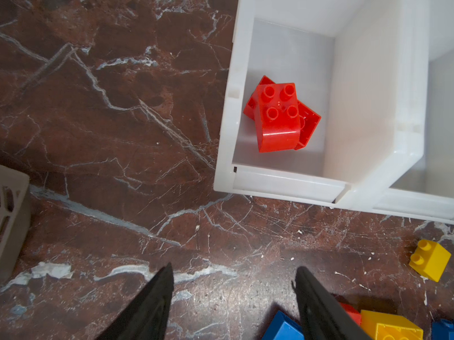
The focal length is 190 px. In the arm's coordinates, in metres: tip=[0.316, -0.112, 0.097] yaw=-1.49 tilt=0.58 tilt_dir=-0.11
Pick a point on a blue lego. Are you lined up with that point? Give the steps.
Blue lego: pixel (443, 327)
Spot straight below the gripper: (220, 236)
Error right in the image ≈ 0.228 m
Error up in the image ≈ -0.092 m
Image right, in the arm's axes = (cos(yaw), sin(yaw)) = (cos(-1.49), sin(-1.49)) = (0.081, -0.997)
Image up, in the arm's axes = (-sin(yaw), cos(yaw)) = (0.997, 0.081)
Move = error right × image right + error up × image up = 0.228 × (0.081, -0.997) + (-0.092) × (0.997, 0.081) = (-0.073, -0.235) m
New position = tip + move = (0.316, -0.112) + (-0.073, -0.235) = (0.243, -0.347) m
Distance to move = √((-0.073)² + (-0.235)²) = 0.246 m
Lined up (within 0.02 m)? 0.246 ≥ 0.02, so no
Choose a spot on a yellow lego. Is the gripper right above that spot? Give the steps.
Yellow lego: pixel (430, 257)
Spot straight below the gripper: (220, 236)
Error right in the image ≈ 0.211 m
Error up in the image ≈ -0.023 m
Image right, in the arm's axes = (cos(yaw), sin(yaw)) = (cos(-1.49), sin(-1.49)) = (0.081, -0.997)
Image up, in the arm's axes = (-sin(yaw), cos(yaw)) = (0.997, 0.081)
Move = error right × image right + error up × image up = 0.211 × (0.081, -0.997) + (-0.023) × (0.997, 0.081) = (-0.006, -0.212) m
New position = tip + move = (0.316, -0.112) + (-0.006, -0.212) = (0.310, -0.324) m
Distance to move = √((-0.006)² + (-0.212)²) = 0.212 m
Lined up (within 0.02 m)? 0.212 ≥ 0.02, so no
